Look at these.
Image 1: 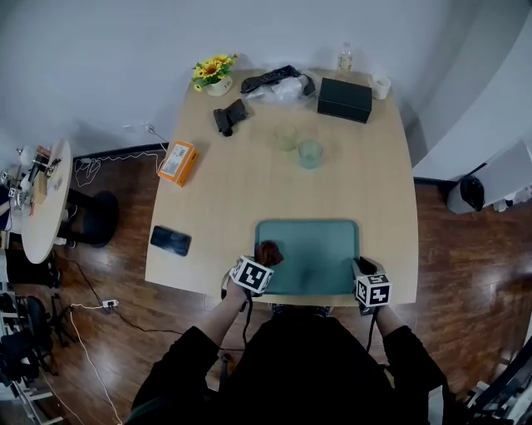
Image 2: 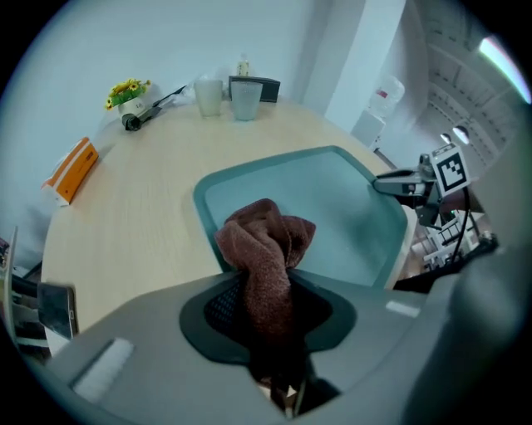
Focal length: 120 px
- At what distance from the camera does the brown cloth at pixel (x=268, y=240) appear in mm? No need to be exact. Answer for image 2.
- roughly 100 millimeters
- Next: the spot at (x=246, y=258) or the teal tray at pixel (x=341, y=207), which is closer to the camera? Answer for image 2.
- the spot at (x=246, y=258)
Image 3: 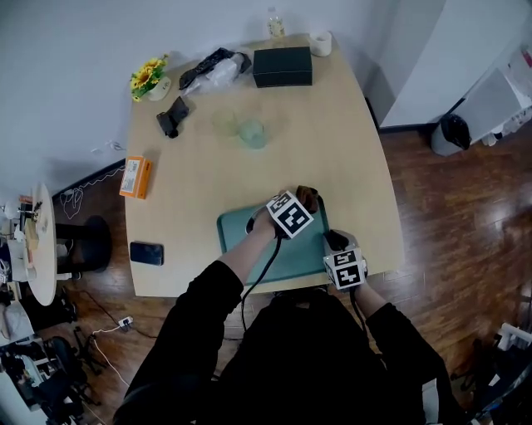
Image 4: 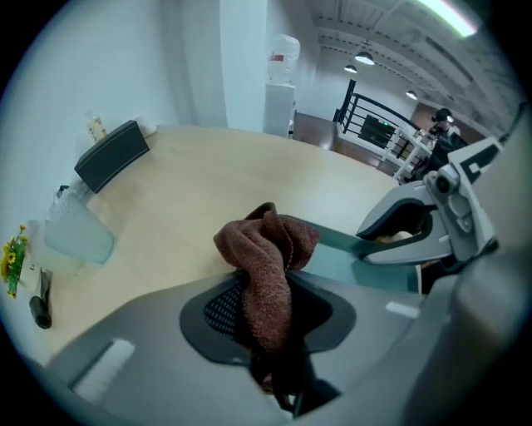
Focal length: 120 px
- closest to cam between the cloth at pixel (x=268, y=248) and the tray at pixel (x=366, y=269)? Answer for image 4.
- the cloth
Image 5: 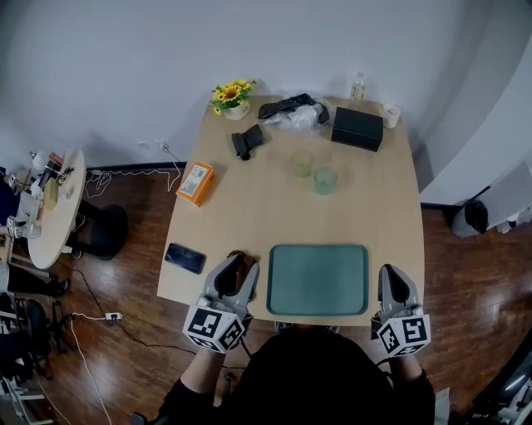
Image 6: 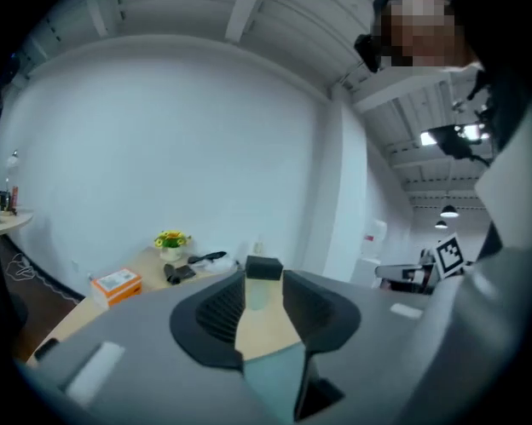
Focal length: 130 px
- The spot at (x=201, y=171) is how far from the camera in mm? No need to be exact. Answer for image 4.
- roughly 213 millimeters
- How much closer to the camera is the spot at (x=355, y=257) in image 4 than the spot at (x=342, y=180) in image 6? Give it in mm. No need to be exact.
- 961 millimeters
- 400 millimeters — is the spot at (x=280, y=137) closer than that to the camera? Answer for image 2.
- yes
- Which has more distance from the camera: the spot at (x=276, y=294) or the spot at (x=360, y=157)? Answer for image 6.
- the spot at (x=360, y=157)
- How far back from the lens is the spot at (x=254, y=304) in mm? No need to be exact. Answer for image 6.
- roughly 464 millimeters
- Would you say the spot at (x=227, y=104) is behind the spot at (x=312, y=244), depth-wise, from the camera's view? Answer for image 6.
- no
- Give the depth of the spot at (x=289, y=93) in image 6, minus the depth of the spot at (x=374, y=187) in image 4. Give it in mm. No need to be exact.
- 839 millimeters
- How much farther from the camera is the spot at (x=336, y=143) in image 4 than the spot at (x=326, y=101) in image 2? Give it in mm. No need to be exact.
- 1694 millimeters
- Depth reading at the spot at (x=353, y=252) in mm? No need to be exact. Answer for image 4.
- roughly 136 millimeters
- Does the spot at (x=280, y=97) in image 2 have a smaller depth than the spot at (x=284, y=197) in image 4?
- no
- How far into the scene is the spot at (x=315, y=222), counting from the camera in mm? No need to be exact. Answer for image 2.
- roughly 157 millimeters
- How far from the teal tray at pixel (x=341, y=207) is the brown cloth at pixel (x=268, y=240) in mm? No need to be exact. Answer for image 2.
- roughly 144 millimeters
